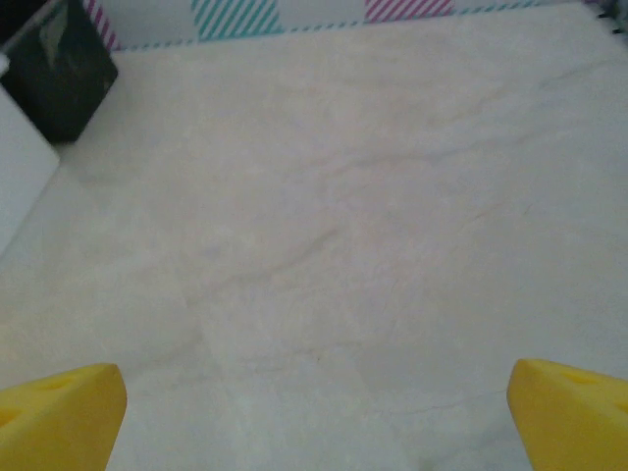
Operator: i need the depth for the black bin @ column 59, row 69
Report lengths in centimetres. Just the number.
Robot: 28.3
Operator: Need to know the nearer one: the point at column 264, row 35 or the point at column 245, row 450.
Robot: point at column 245, row 450
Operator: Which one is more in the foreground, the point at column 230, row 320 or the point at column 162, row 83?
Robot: point at column 230, row 320
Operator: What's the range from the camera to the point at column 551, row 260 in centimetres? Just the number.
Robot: 20.4
